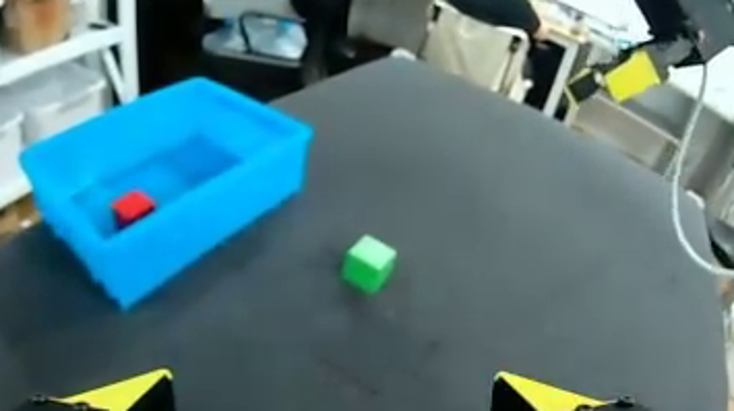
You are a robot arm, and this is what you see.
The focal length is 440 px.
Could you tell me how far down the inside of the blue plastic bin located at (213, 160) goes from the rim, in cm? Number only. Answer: 6.9
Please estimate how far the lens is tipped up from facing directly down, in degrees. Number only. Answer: 53
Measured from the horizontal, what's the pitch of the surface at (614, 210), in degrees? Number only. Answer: 0
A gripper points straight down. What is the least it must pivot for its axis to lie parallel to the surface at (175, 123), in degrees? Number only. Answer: 4
